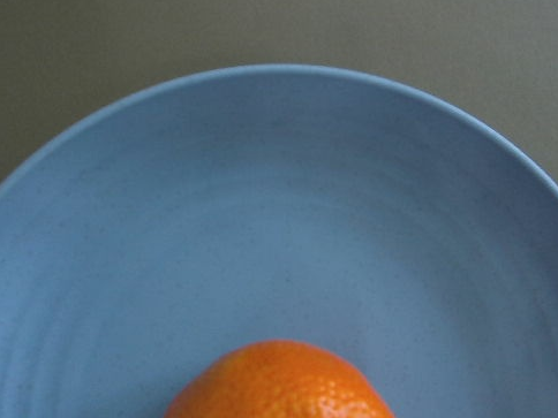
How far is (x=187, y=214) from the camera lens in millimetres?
179

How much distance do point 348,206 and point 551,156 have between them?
0.262 ft

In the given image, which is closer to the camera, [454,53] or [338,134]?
[338,134]

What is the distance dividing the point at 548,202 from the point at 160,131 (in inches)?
4.96

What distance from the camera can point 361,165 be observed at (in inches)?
7.14

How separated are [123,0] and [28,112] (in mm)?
51

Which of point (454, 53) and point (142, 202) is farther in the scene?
point (454, 53)

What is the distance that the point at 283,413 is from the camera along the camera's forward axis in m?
0.136

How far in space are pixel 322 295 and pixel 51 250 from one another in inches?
3.51

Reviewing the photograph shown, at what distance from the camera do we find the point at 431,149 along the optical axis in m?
0.176

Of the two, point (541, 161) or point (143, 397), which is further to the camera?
point (541, 161)

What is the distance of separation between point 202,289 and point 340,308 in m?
0.048

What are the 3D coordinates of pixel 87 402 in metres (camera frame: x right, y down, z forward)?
(-0.063, 0.063, 0.173)

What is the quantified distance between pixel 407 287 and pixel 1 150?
14.7 centimetres

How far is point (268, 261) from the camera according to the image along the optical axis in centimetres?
18.2

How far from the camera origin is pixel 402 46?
0.195 m

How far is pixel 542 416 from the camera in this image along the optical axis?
18.4cm

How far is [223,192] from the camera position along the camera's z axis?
0.180 m

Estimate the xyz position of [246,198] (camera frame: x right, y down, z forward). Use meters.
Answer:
(-0.011, -0.004, 0.182)

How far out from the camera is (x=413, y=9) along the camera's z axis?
196 mm

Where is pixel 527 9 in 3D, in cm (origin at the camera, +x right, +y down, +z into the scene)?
(9.3, -7.5, 20.2)
